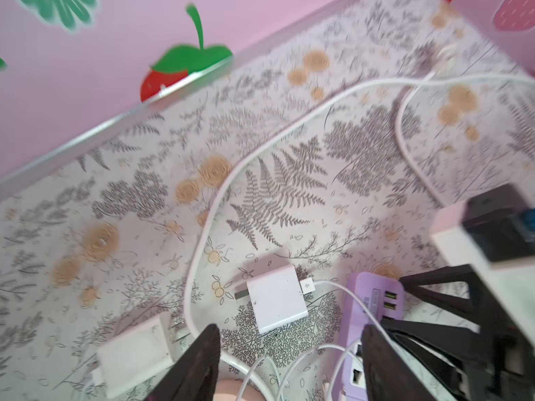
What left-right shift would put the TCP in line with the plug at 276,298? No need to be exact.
14 millimeters left
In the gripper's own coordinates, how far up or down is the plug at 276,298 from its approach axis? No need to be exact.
94 millimeters down
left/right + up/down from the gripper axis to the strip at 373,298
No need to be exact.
80 millimeters right, then 93 millimeters down
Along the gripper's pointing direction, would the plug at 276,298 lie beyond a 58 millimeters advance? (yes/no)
Yes
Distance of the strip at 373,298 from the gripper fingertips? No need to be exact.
About 159 millimeters
